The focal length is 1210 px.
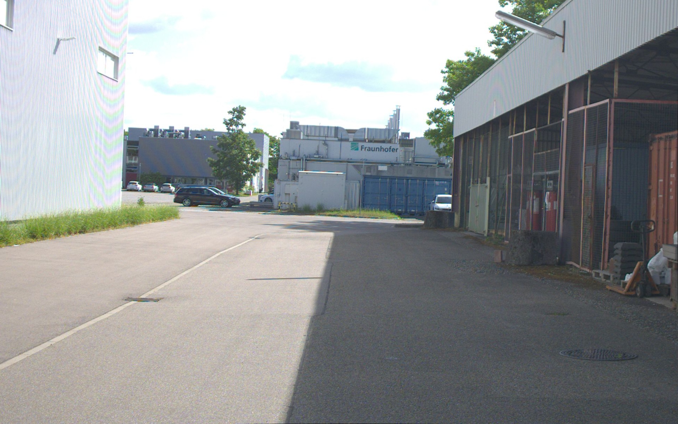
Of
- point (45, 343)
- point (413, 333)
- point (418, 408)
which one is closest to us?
point (418, 408)

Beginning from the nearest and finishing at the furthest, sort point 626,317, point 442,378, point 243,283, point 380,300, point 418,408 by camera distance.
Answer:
point 418,408
point 442,378
point 626,317
point 380,300
point 243,283

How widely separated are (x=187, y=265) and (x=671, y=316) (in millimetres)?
11374

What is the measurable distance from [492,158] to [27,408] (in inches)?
1449

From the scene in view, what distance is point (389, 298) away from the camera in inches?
681

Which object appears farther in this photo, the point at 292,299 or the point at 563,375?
the point at 292,299

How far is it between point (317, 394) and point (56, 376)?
7.62 feet

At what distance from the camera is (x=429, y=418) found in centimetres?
816

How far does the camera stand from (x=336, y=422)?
26.1 ft

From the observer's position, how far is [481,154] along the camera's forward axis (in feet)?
171

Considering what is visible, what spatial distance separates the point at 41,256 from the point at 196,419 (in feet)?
53.1

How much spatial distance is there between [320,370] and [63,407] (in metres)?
2.46

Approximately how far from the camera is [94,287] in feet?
59.3

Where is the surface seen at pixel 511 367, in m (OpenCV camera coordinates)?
(1.52, 1.38, 10.49)

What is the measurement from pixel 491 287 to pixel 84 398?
11480 mm

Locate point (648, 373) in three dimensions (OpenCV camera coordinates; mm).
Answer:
(2665, 1406, 10327)

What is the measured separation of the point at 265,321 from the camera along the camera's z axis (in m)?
14.0

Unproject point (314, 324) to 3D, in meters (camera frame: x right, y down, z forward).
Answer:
(-0.25, 1.29, 13.47)

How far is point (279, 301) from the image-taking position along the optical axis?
652 inches

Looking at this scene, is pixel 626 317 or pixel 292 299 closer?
pixel 626 317

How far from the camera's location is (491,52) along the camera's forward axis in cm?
6326

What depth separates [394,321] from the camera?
14.1 metres

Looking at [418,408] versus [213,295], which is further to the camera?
[213,295]
